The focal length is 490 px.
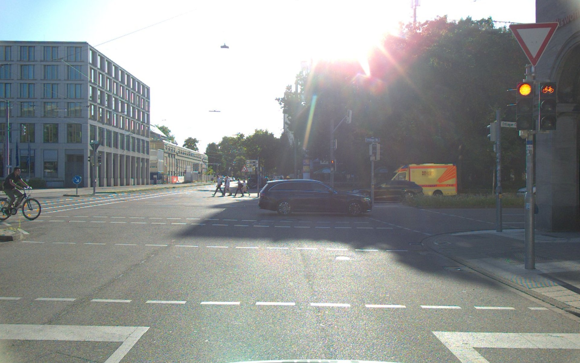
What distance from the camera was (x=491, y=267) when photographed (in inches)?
358

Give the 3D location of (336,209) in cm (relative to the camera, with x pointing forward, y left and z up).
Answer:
(2040, -177, -125)

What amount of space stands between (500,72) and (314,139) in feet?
61.1

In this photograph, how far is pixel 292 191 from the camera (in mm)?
20297

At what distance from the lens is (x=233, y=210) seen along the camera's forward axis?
22.7 metres

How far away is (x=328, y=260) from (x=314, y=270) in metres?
1.07

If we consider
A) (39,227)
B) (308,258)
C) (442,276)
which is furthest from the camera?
(39,227)

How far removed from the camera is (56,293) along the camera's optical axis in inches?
258

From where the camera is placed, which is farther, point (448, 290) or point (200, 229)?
point (200, 229)

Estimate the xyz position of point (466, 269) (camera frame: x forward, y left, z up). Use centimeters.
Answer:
(907, -320, -161)

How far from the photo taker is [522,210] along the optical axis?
22614 millimetres

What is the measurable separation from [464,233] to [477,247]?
3120 millimetres

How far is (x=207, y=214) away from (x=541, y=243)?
41.9 ft

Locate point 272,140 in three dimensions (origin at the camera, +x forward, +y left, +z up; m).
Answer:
(77.17, 3.60, 5.72)

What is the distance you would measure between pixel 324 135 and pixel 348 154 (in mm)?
3056

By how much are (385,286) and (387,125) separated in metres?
36.3

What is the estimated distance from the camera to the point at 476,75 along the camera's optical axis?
41767 millimetres

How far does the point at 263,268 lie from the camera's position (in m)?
8.84

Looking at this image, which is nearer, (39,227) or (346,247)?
(346,247)

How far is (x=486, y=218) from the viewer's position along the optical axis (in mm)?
19102

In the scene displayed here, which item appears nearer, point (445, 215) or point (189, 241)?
point (189, 241)

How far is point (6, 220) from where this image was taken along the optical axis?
17.2 m

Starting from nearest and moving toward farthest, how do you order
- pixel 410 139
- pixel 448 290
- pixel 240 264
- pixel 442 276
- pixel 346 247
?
pixel 448 290 < pixel 442 276 < pixel 240 264 < pixel 346 247 < pixel 410 139
